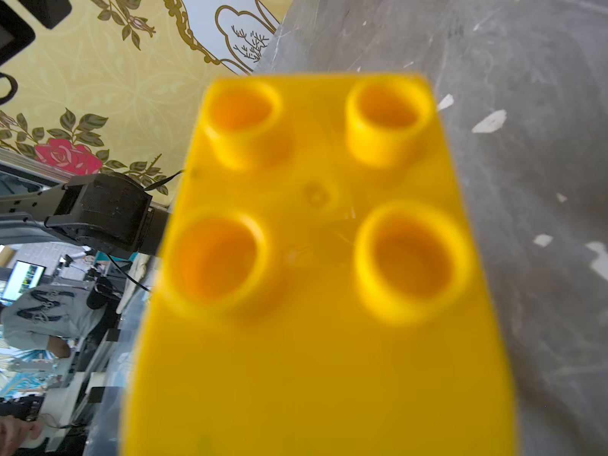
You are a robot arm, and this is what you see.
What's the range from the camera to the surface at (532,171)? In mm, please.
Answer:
95
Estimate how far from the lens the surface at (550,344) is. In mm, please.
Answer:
77
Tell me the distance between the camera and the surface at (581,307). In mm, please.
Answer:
74
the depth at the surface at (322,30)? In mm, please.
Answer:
293
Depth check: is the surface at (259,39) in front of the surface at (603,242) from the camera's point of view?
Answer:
No.
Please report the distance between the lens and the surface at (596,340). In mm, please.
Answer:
70
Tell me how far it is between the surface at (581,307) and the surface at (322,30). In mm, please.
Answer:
326
